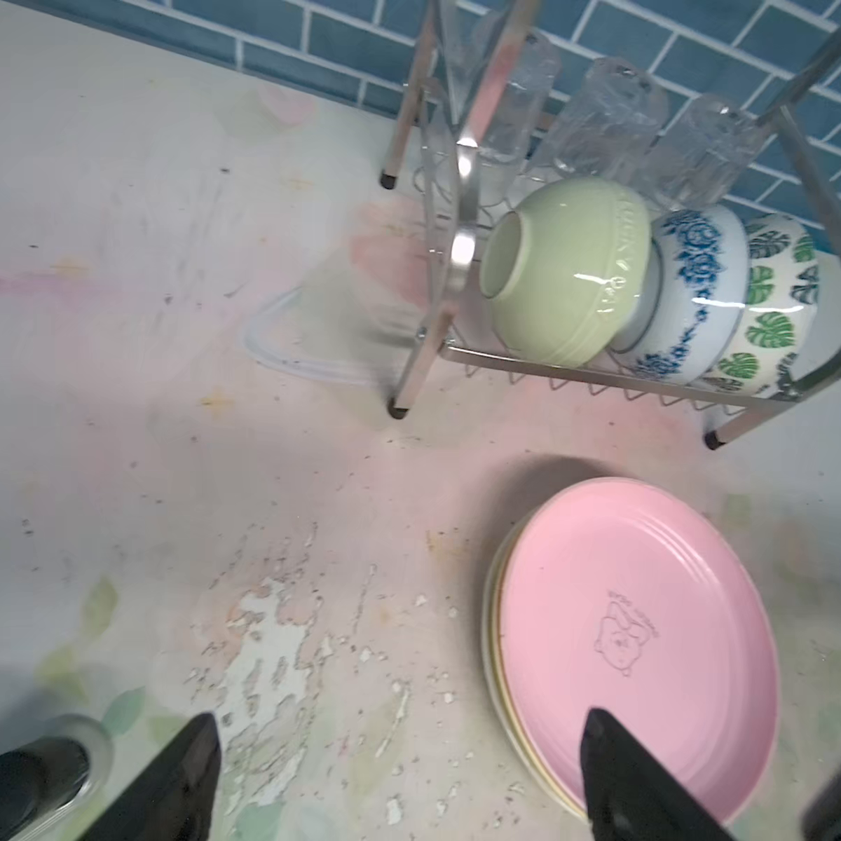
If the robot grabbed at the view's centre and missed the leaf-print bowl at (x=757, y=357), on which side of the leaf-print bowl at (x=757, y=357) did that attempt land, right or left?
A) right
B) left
B
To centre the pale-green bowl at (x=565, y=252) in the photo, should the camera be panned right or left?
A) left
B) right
B
